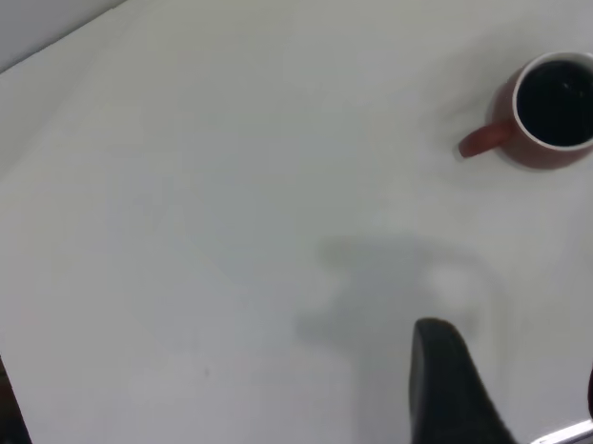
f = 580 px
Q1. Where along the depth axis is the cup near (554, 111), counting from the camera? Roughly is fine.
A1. 505 mm.

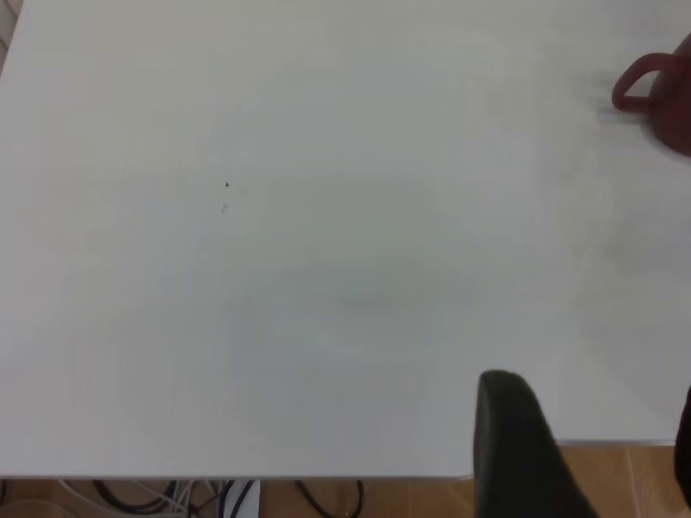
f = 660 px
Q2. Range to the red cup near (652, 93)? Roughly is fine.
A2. 552 mm.

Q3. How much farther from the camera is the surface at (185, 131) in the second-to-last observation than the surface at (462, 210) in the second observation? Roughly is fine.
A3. 83 mm.

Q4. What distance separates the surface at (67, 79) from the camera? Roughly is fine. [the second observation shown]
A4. 596 mm.

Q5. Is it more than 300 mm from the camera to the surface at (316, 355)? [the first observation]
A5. Yep.

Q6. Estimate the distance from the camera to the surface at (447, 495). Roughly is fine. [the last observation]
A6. 1260 mm.

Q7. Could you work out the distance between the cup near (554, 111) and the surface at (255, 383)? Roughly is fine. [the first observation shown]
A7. 378 mm.

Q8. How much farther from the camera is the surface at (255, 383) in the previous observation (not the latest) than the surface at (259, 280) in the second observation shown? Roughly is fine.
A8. 79 mm.

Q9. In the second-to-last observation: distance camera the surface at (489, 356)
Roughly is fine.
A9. 548 mm.

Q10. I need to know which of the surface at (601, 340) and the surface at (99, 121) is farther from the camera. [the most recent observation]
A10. The surface at (99, 121).

